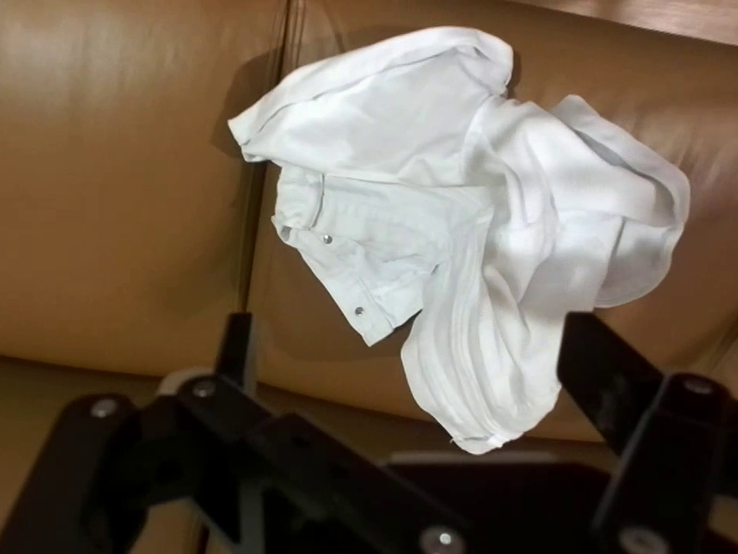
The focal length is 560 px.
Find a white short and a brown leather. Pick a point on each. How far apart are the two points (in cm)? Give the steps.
White short: pixel (501, 185), depth ≈ 37.7 cm
Brown leather: pixel (41, 193), depth ≈ 59.2 cm
Gap across the image ≈ 40.8 cm
Depth gap = 59.2 - 37.7 = 21.5 cm
Straight-line distance = sqrt(gap across the image^2 + depth gap^2) = sqrt(40.8^2 + 21.5^2) = 46.1 cm
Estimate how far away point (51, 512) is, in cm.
8.3
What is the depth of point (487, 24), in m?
0.524
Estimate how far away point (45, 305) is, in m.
0.676
